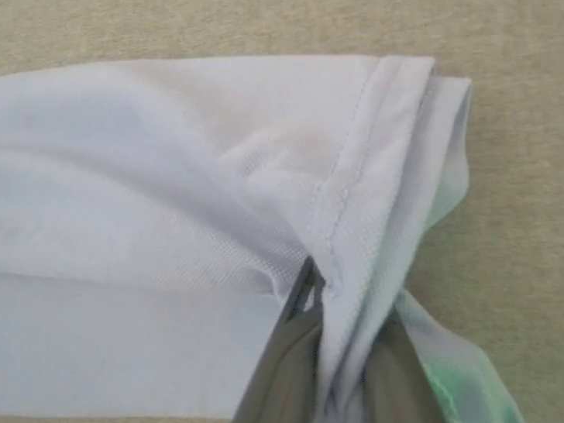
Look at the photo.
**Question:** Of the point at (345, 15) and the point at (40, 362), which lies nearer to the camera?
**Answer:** The point at (345, 15).

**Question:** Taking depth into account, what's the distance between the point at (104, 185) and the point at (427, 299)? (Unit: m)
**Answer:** 0.134 m.

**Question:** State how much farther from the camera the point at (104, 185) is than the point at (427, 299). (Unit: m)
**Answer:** 0.037 m.

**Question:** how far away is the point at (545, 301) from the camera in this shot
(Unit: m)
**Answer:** 0.114 m.

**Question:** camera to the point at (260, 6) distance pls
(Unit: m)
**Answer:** 0.175 m.

